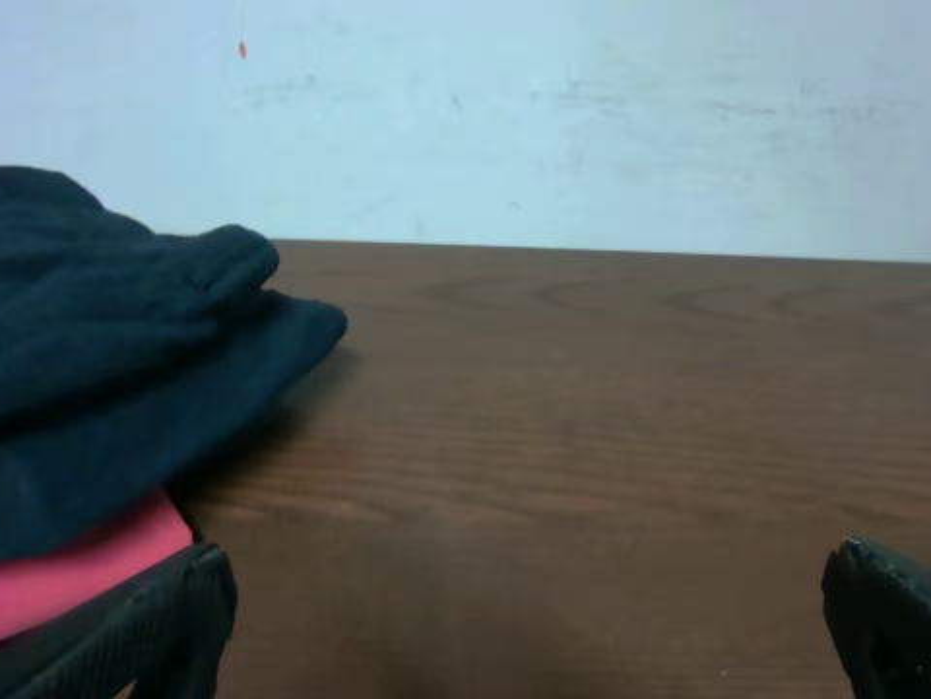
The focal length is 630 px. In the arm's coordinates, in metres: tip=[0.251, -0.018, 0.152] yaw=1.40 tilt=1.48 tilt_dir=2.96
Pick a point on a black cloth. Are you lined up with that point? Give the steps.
Black cloth: at (107, 348)
Spot straight below the gripper: below the image
Gap right in the image ~ -0.171 m
Gap up in the image ~ 0.158 m
Image right, in the arm's axes = (cos(yaw), sin(yaw)) = (cos(1.40), sin(1.40)) = (0.170, 0.985)
Image up, in the arm's axes = (-sin(yaw), cos(yaw)) = (-0.985, 0.170)
Move = gap right * image right + gap up * image up = -0.171 * (0.170, 0.985) + 0.158 * (-0.985, 0.170) = (-0.185, -0.142) m
Goal = tip + move = (0.251, -0.018) + (-0.185, -0.142) = (0.066, -0.160) m
Length of the move = sqrt((-0.185)**2 + (-0.142)**2) = 0.233 m
Lined up (within 0.02 m)? 0.233 >= 0.02, so no
